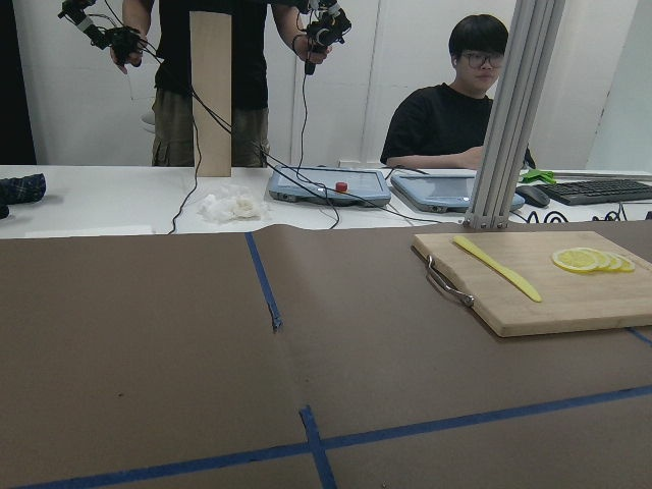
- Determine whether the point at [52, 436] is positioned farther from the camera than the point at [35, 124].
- No.
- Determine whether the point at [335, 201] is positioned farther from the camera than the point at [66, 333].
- Yes.
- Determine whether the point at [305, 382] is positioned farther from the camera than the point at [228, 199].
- No.
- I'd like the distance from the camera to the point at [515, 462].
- Depth: 36.0 cm.
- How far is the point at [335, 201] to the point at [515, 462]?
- They're about 81.3 cm apart.
